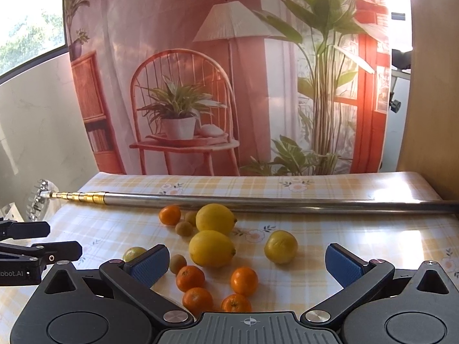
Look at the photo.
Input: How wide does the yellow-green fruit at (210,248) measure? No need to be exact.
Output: 6 centimetres.
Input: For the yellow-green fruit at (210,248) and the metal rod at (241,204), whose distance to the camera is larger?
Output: The metal rod.
